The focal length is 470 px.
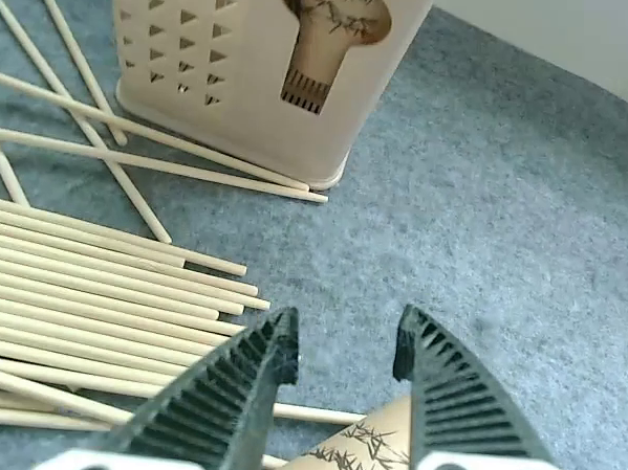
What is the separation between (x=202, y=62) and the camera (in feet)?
0.769

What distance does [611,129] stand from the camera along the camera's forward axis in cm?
42.2

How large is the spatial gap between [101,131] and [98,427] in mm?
155

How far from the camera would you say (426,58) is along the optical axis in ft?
1.280

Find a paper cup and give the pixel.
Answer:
(362, 452)

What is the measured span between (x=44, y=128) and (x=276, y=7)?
146 millimetres

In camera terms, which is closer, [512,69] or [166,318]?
[166,318]

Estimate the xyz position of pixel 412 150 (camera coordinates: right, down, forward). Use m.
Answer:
(0.070, -0.060, 0.332)

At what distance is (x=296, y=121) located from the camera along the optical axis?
0.249 m

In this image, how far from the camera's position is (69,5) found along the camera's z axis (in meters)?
0.306

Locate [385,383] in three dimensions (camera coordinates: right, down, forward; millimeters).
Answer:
(37, 76, 243)

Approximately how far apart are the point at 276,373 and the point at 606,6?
0.447 metres

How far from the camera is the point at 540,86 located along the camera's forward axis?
0.420 metres

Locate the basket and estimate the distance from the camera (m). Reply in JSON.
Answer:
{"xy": [275, 61], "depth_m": 0.221}

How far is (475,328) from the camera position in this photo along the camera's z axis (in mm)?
276

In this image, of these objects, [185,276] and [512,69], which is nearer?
[185,276]

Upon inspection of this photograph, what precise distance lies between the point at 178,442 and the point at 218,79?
0.653 ft

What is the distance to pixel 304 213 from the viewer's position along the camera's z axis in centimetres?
28.0

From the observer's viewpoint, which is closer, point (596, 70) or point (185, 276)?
point (185, 276)
